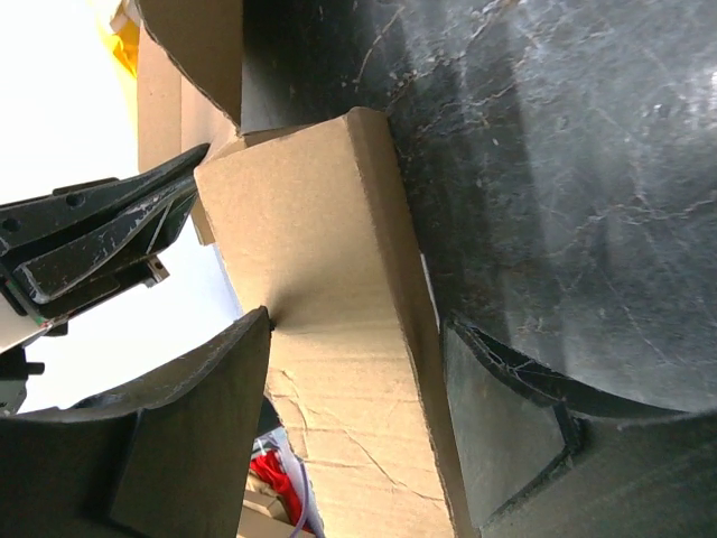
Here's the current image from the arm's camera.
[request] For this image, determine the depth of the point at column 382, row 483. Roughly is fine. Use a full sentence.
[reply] The point at column 382, row 483 sits 6 inches from the camera.
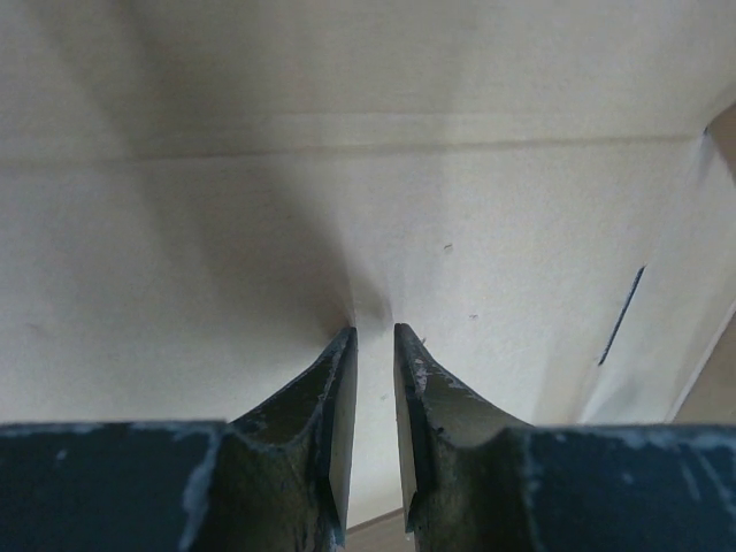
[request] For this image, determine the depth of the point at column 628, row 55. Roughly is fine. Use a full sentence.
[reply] The point at column 628, row 55 sits 5 inches from the camera.
